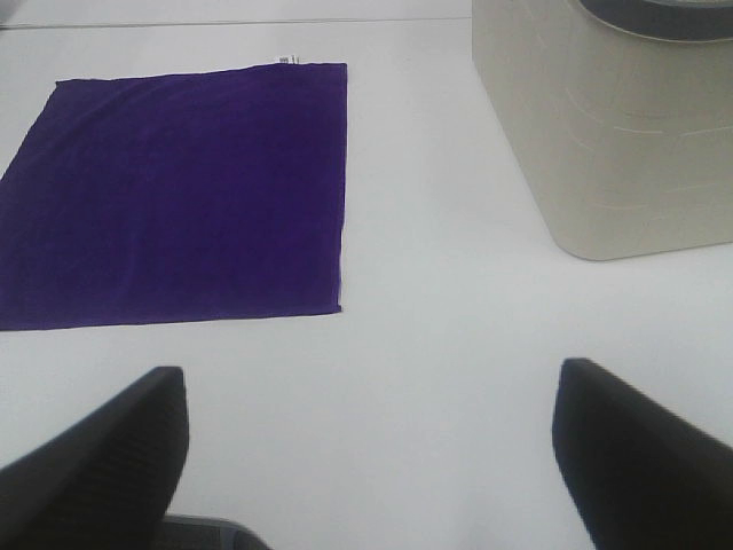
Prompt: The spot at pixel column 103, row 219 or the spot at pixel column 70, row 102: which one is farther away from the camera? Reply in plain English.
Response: Looks like the spot at pixel column 70, row 102.

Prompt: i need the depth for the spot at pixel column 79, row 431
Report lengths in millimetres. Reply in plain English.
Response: The camera is 90 mm from the spot at pixel column 79, row 431.

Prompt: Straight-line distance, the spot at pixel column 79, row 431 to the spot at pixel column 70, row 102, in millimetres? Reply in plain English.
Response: Close to 618 mm.

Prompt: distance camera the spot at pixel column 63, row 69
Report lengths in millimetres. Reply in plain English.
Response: Estimated at 661 mm.

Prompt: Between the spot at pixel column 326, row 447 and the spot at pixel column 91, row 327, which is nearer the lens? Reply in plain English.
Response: Looks like the spot at pixel column 326, row 447.

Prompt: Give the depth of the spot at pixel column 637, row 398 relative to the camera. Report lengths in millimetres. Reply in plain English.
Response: Around 99 mm.

